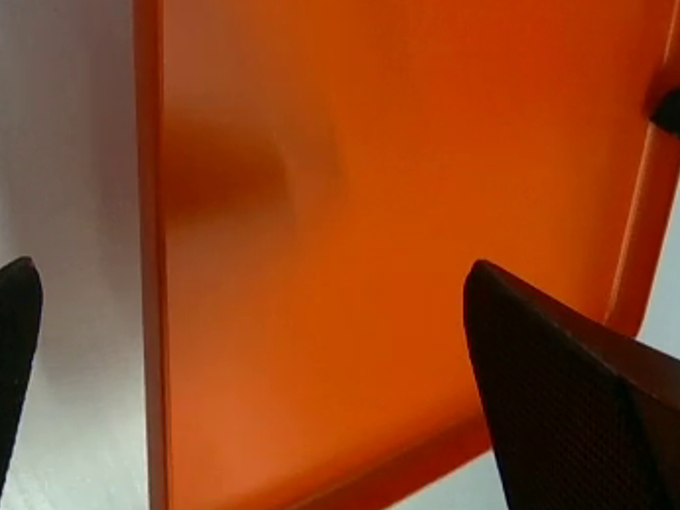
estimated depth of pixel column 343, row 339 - 19.7 cm
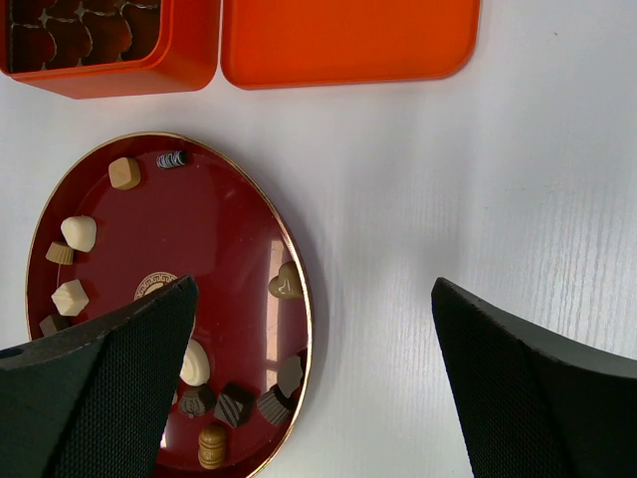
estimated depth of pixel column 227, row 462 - 31.6 cm
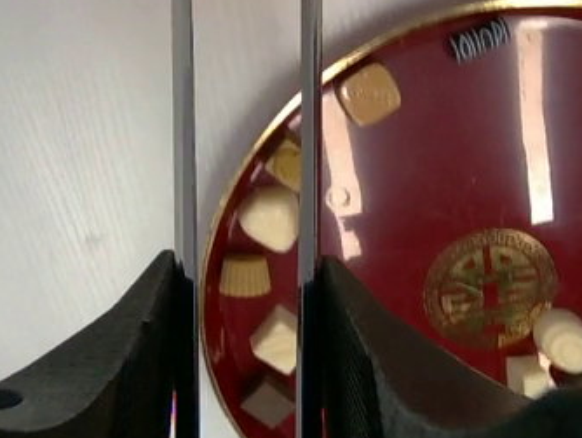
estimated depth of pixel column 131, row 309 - 11.0 cm
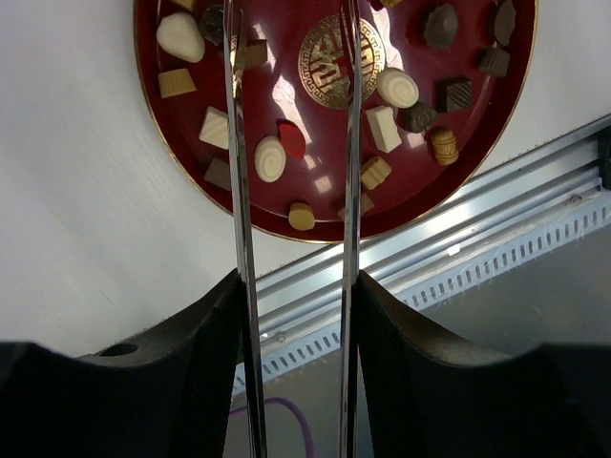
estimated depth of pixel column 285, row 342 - 41.9 cm
